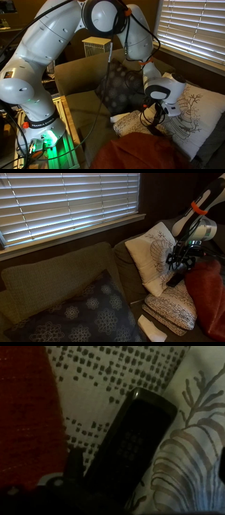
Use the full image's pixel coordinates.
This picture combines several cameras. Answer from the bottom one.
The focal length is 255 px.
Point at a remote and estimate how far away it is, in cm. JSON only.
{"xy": [129, 447], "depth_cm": 26.0}
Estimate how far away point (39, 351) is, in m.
0.218
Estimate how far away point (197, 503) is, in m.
0.210
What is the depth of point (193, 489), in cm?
21.8
